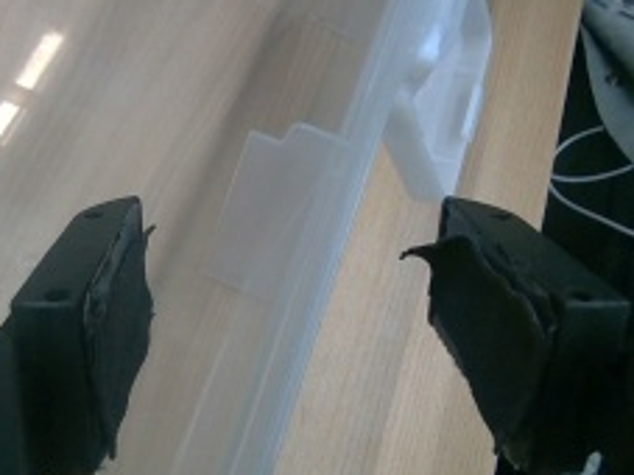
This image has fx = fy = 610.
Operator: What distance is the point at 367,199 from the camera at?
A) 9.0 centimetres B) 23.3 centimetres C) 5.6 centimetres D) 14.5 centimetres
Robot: B)
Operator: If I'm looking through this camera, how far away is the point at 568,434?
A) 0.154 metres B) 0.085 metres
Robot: B)
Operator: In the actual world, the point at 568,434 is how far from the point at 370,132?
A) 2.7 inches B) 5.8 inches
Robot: A)
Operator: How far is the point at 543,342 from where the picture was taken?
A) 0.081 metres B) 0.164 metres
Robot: A)
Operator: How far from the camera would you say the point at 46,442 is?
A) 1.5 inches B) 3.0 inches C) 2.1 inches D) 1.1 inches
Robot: B)
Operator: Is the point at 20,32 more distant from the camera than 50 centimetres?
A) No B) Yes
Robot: A)
